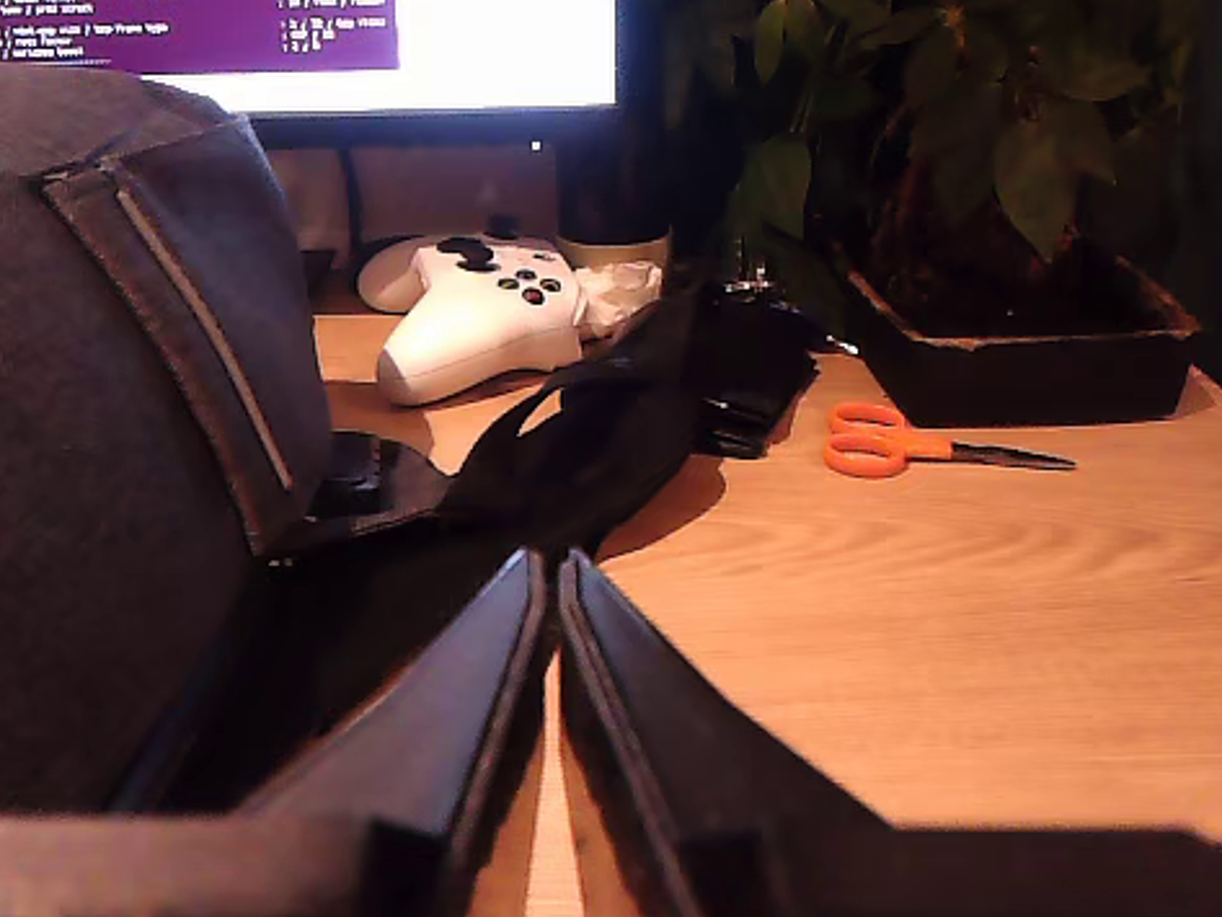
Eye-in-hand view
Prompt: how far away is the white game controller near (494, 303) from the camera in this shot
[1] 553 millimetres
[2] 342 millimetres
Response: 1

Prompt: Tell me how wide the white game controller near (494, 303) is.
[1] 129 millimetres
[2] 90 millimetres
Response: 2

